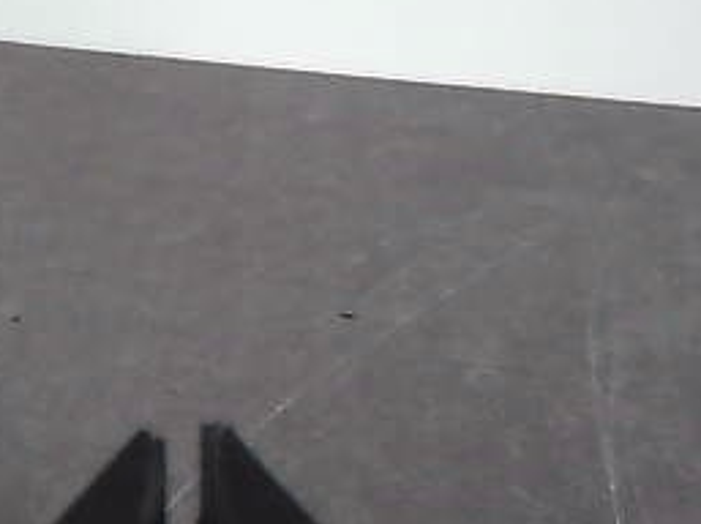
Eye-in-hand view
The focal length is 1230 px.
Q: Guess how far point (424, 105) is from the lens. [inches] Tell me briefly.
A: Roughly 27.9 in.
Q: Guess how far point (203, 151) is from the lens. [inches] Tell me briefly.
A: Roughly 23.6 in.
Q: Guess how far point (552, 328) is from the lens. [inches] Tell me briefly.
A: Roughly 19.4 in.
Q: Guess how far point (58, 429) is from the lens. [inches] Tell me briefly.
A: Roughly 15.1 in.
Q: Guess how far point (28, 331) is from the lens. [inches] Tell me briefly.
A: Roughly 16.9 in.
Q: Guess how far point (571, 91) is from the lens. [inches] Tell me briefly.
A: Roughly 29.9 in.
